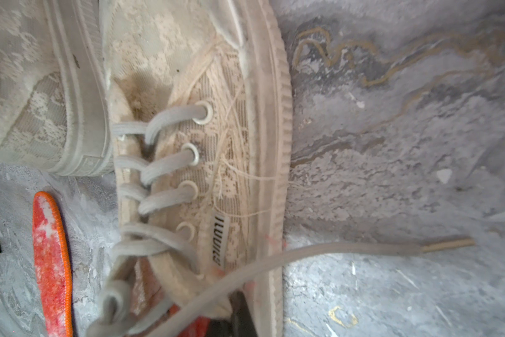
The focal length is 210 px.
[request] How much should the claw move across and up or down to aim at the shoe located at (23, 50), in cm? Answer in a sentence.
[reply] The end effector points straight at the shoe located at (23, 50) after shifting 12.3 centimetres left and 9.9 centimetres up.
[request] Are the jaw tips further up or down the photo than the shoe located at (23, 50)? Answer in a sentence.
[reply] In the photo, the jaw tips appear further down.
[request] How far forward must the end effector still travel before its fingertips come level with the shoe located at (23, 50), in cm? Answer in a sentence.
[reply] Along where the gripper points, the separation between its tips and the shoe located at (23, 50) is 7.9 centimetres.
